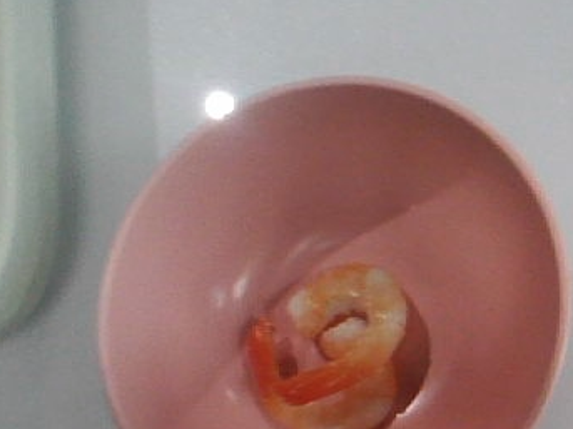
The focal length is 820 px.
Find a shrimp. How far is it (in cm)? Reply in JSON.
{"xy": [334, 403], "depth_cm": 26.0}
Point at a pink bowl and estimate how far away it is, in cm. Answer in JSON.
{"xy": [331, 171], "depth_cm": 26.4}
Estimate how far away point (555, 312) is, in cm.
21.6
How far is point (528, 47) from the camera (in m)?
0.296
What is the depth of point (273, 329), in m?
0.273
